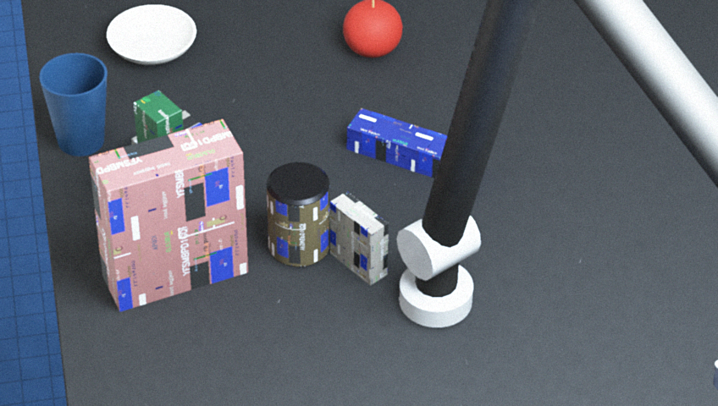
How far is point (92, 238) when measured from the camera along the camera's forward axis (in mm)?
2412

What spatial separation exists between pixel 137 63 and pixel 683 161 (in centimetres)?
73.1

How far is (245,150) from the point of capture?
2527mm

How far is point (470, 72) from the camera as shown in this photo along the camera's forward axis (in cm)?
201.2

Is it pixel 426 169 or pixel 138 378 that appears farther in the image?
pixel 426 169

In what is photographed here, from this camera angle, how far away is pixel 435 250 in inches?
87.68

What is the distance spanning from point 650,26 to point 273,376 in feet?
2.25

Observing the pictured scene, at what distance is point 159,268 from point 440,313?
32.9 cm

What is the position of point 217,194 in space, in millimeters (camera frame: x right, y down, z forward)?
(-161, -10, 2263)

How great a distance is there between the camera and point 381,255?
92.00 inches

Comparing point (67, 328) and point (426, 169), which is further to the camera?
point (426, 169)

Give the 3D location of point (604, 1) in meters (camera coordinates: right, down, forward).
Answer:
(0.222, -0.182, 1.795)

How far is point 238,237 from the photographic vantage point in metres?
2.32

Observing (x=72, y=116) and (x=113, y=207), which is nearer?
(x=113, y=207)

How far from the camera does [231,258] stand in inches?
92.23

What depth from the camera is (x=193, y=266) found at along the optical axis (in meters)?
2.33

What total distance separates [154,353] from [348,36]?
1.883 feet
